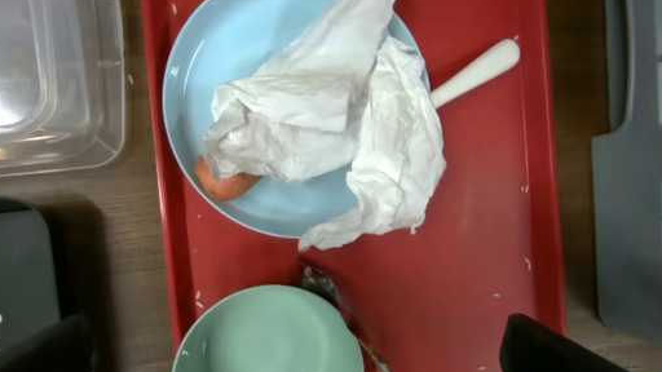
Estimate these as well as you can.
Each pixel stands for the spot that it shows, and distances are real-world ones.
The straight-line distance between point (329, 176) and point (256, 184) is 53 millimetres.
Along the depth axis, point (415, 48) lies beyond point (199, 330) by 43 millimetres.
Point (48, 304) sits 264 millimetres from the camera.
Looking through the camera, point (329, 176) is about 307 millimetres away.
